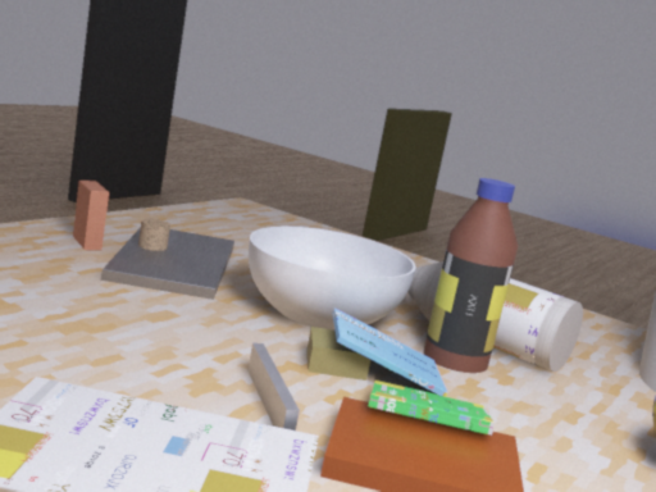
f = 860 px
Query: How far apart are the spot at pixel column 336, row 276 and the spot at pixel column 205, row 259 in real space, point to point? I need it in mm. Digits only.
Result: 201
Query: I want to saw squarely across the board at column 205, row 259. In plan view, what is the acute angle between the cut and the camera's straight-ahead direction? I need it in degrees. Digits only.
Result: 90
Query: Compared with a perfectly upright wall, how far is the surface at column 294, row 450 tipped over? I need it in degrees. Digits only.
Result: 90
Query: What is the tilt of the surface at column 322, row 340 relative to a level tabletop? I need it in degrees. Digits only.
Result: 0
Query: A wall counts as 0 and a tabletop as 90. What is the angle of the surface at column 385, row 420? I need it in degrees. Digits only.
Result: 90
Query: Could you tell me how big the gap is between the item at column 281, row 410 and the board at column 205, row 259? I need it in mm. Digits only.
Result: 155
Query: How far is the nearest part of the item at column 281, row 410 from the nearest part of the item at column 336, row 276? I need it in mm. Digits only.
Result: 94
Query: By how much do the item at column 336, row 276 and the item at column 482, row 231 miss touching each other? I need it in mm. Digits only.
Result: 29
